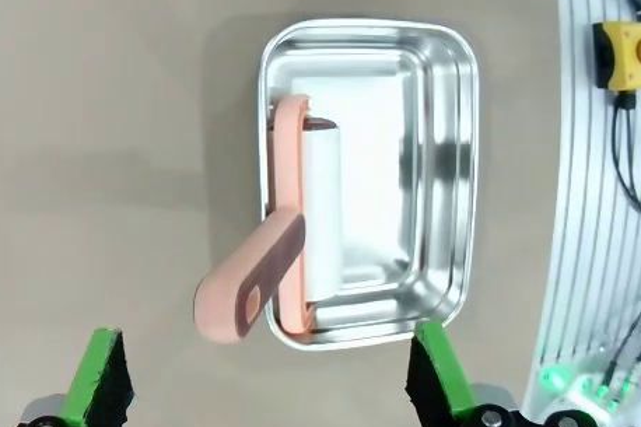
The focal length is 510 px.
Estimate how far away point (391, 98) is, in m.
0.322
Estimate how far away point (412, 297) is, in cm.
32.7
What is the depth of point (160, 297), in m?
0.326
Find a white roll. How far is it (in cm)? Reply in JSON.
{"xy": [322, 175], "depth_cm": 27.3}
